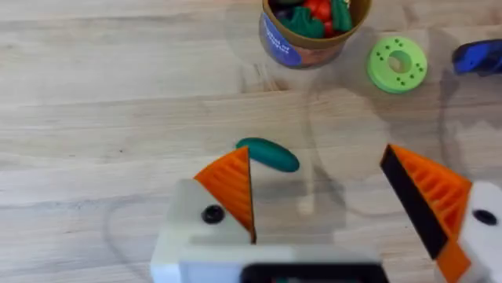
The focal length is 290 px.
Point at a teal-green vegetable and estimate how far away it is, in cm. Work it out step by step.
Position in the image: (267, 154)
Opposite edges: (239, 140), (299, 167)
Size in the image = sqrt((299 - 239)**2 + (167 - 140)**2) = 66 px
Physical size ~ 9.0 cm
Distance from the camera = focal length * physical size / size in the image = 290 * 9.0 / 66 = 39.5 cm
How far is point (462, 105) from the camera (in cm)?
44.3
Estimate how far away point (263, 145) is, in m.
0.39
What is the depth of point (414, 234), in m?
0.41
